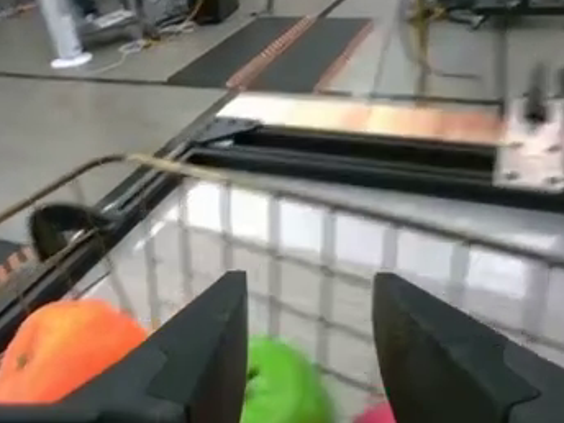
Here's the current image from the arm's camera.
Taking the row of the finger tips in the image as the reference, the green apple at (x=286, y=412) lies below it.
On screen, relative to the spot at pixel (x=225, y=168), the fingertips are lower.
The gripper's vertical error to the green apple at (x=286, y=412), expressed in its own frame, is 3.4 in down.
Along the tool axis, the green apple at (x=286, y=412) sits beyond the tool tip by 2.5 in.
